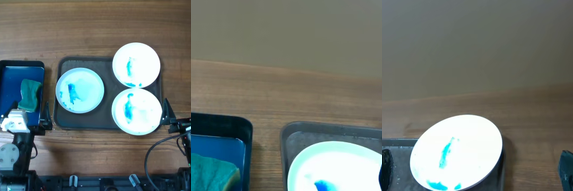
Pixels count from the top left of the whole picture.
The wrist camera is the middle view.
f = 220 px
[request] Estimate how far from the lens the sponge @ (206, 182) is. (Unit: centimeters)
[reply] About 23.9 cm.
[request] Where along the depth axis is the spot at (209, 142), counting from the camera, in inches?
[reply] Roughly 12.9 in from the viewpoint.
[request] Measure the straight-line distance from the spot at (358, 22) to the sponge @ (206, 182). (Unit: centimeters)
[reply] Roughly 52.7 cm in a straight line.
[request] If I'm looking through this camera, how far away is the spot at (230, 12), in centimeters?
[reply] That's 51.8 cm.
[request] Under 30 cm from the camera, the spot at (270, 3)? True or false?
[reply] False
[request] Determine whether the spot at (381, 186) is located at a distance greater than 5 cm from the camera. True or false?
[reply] True
